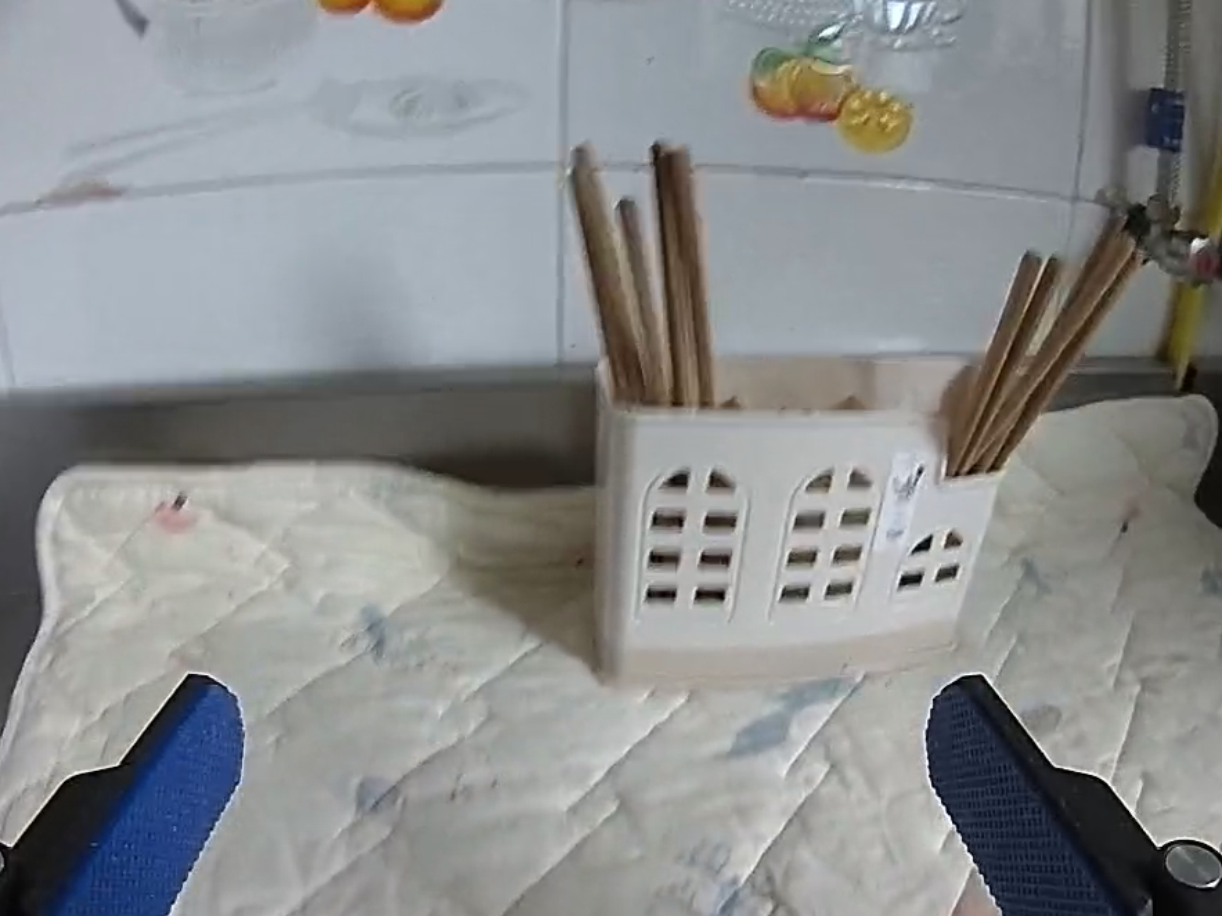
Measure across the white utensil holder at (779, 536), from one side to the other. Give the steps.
Real span ≈ 15.4 cm
Opposite edges: (796, 360), (799, 677)
Apparent span = √((799 - 796)² + (677 - 360)²) = 317 px
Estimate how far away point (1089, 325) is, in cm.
30.1
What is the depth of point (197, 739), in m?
0.098
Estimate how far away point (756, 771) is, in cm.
34.2
